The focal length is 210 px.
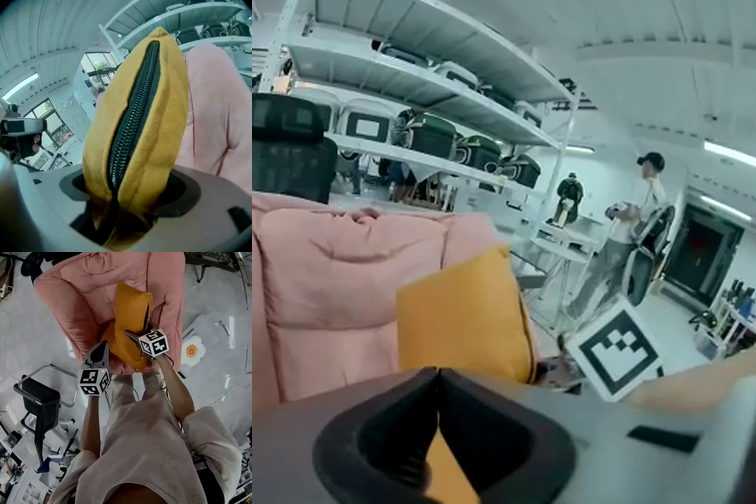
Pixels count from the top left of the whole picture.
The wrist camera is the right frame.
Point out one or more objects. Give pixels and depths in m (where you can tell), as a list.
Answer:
- pink armchair (265,297): 0.202 m
- orange pillow (459,319)

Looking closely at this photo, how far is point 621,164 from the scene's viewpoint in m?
4.839

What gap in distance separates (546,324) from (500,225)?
1.001 meters

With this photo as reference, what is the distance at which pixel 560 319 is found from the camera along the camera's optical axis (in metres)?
2.229

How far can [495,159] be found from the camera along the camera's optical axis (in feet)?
5.141

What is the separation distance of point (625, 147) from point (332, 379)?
605.2 cm

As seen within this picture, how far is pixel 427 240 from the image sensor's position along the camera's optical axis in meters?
0.435

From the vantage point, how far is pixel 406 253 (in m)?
0.392

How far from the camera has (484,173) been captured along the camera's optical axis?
1.354 meters

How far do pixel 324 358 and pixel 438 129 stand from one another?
1.310m

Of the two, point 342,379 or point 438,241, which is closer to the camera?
point 342,379

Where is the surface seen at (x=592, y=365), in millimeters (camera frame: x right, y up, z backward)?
(75, -89, -166)

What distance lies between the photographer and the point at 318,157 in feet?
2.027

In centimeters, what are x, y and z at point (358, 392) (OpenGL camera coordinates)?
(-5.4, -5.7, -6.2)

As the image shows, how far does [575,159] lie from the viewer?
18.039ft

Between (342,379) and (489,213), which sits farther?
(489,213)

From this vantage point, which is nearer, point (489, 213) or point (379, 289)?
point (379, 289)

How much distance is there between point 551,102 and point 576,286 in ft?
7.127
